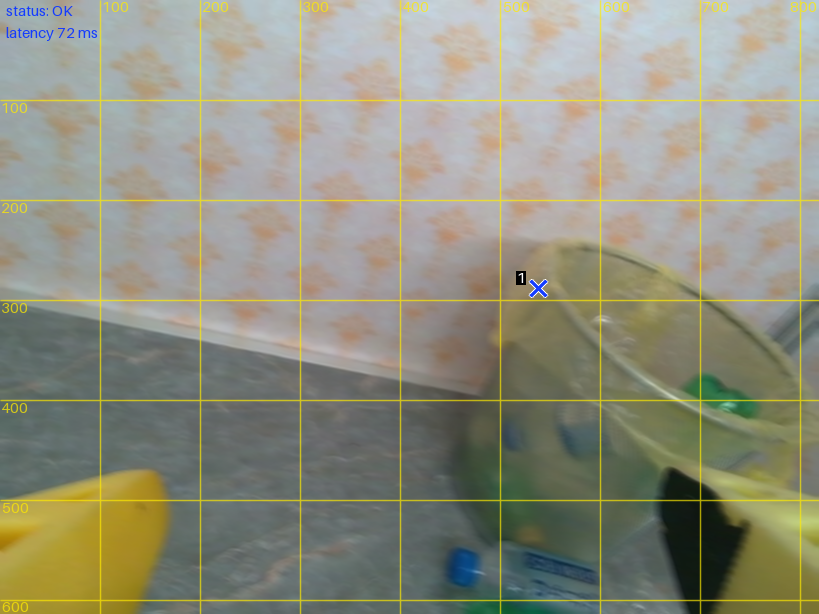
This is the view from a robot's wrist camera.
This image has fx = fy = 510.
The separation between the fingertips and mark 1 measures 37.9 centimeters.
